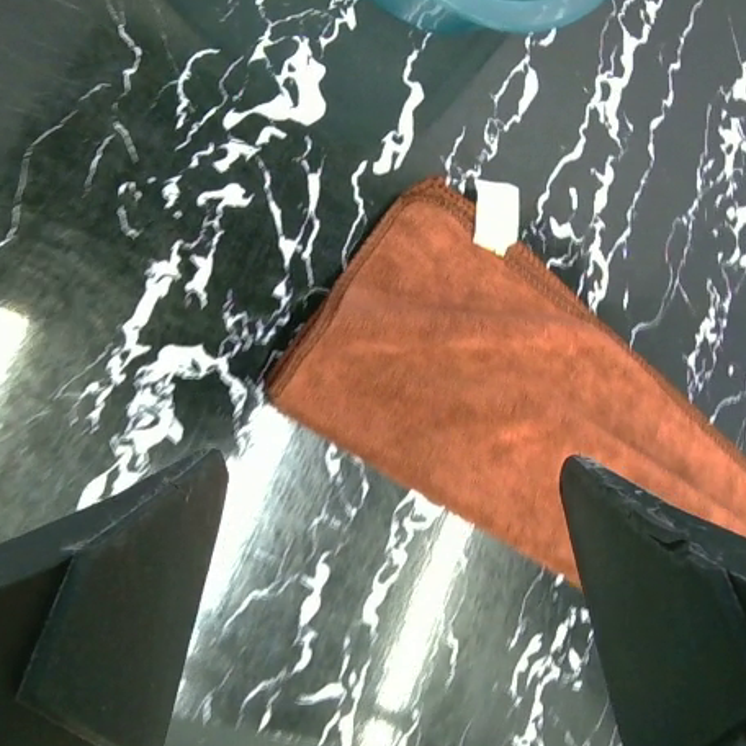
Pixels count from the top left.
**Question:** For alignment with the small white tag at pixel (494, 215), would you move the gripper left or right?
**Answer:** Going by the photo, right.

**Question:** Still short of the small white tag at pixel (494, 215) after the jaws advance 30 centimeters straight ahead?
**Answer:** no

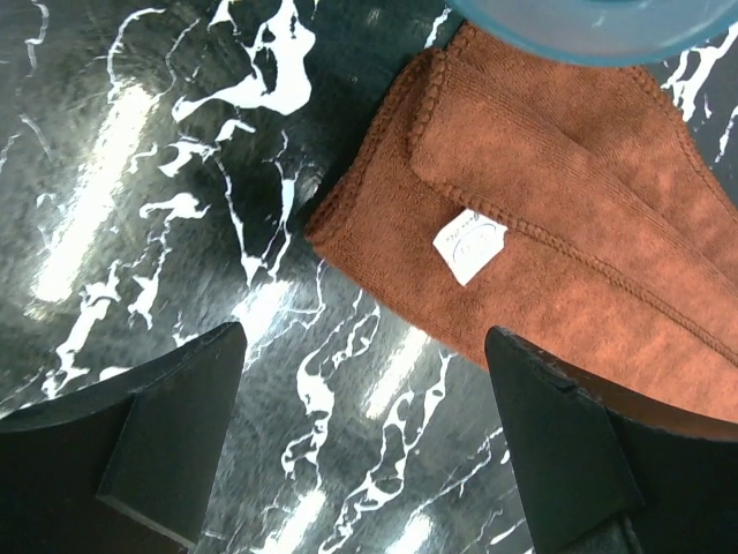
**Question:** For alignment with the tray at pixel (577, 23), would you move the gripper left or right?
**Answer:** Going by the photo, right.

**Question:** Still short of the brown towel at pixel (577, 266) after the jaws advance 10 centimeters straight ahead?
**Answer:** no

